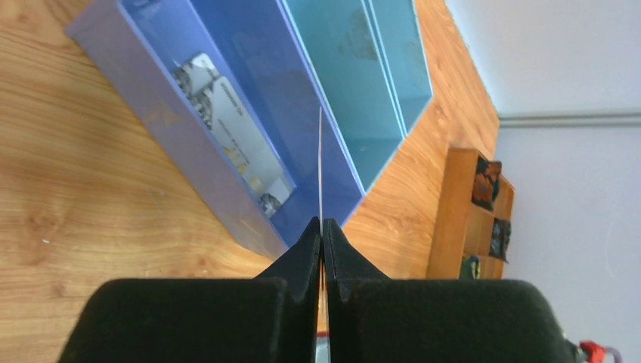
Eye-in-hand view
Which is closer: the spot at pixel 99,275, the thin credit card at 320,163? the spot at pixel 99,275
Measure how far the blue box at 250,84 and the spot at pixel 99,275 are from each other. 146 mm
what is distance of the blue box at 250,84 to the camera 222 mm
